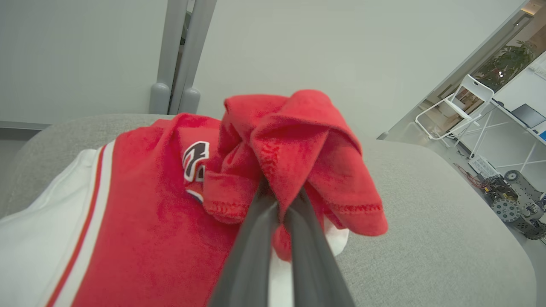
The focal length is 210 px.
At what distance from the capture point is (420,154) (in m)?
0.573

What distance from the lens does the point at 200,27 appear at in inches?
16.54

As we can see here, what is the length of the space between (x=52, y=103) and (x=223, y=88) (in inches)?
14.47

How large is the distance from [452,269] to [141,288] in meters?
0.386

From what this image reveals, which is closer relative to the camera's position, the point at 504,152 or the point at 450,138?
the point at 504,152

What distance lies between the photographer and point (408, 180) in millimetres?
418

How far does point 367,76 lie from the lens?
27.47 inches

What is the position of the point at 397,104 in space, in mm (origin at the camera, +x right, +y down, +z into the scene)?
(543, -214, 898)

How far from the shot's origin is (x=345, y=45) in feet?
1.869

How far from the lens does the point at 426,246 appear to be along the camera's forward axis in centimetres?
29.2

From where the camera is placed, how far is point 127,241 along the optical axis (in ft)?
0.339

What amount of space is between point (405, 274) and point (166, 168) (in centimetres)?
27.8

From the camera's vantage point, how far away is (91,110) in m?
0.468

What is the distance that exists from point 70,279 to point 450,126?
4096 mm

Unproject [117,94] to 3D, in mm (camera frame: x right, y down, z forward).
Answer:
(-349, -134, 462)

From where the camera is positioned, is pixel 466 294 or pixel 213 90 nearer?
pixel 466 294

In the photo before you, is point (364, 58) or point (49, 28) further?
point (364, 58)

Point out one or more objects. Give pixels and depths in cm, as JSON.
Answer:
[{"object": "red clothing", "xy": [162, 213], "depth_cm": 11.6}, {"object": "seat", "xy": [427, 221], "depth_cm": 34.2}]
